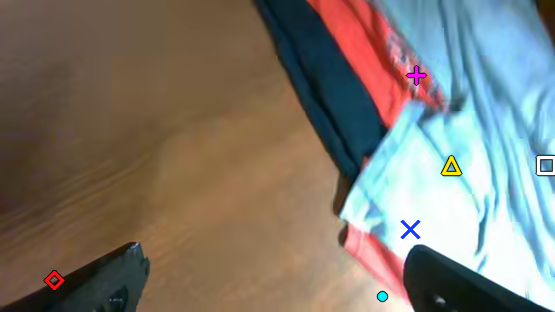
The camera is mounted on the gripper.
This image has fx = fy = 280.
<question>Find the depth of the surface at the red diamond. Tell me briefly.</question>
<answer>Estimated at 29.7cm.</answer>
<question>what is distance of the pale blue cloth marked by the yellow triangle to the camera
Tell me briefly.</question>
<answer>28.8cm, roughly.</answer>
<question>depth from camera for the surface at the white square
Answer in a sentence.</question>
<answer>The camera is 30.1cm from the surface at the white square.</answer>
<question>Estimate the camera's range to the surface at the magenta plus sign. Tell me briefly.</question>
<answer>Around 30.4cm.</answer>
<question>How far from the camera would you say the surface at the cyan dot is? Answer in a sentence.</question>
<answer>The camera is 29.7cm from the surface at the cyan dot.</answer>
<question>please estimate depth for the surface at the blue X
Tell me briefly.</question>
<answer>Somewhere near 28.1cm.</answer>
